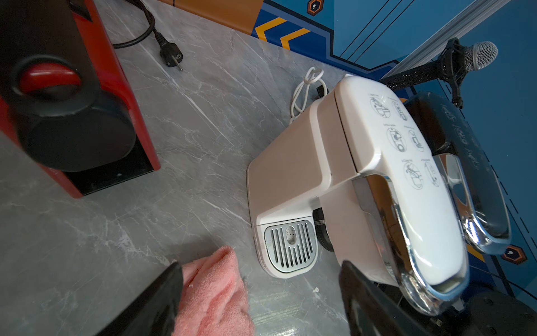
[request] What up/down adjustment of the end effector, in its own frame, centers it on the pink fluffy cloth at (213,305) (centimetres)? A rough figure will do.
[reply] 15 cm down
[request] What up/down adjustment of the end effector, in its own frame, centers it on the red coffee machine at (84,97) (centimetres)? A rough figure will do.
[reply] 7 cm up
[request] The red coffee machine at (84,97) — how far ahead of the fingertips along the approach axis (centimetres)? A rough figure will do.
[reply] 5 cm
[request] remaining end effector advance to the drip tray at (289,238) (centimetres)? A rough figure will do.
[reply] 18 cm
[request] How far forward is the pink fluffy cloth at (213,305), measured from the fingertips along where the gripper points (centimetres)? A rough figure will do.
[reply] 7 cm
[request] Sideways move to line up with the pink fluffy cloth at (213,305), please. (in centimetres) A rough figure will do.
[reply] 6 cm to the left
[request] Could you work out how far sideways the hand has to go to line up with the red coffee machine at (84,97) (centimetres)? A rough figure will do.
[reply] 10 cm to the left
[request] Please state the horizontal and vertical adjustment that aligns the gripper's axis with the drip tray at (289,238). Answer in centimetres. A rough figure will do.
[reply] 5 cm to the right, then 17 cm down
